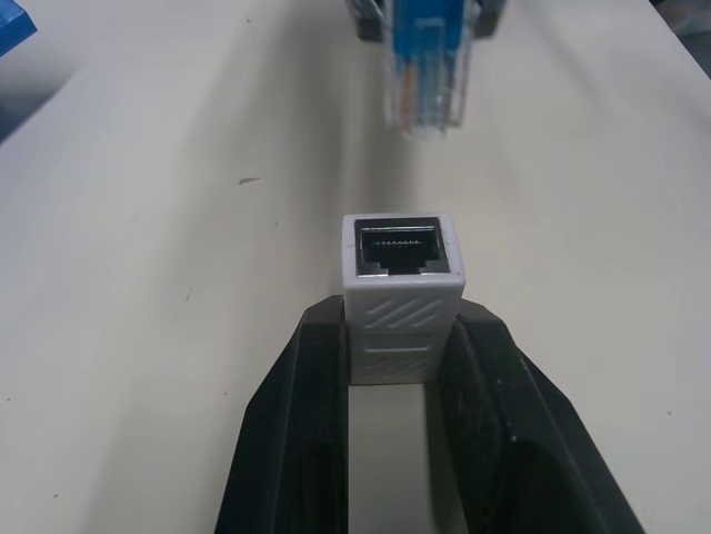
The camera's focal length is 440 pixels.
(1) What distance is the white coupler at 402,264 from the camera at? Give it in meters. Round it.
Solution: I'd estimate 0.08 m.
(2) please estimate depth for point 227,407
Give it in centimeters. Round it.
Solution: Somewhere near 10 cm.
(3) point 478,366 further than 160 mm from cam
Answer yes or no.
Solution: No
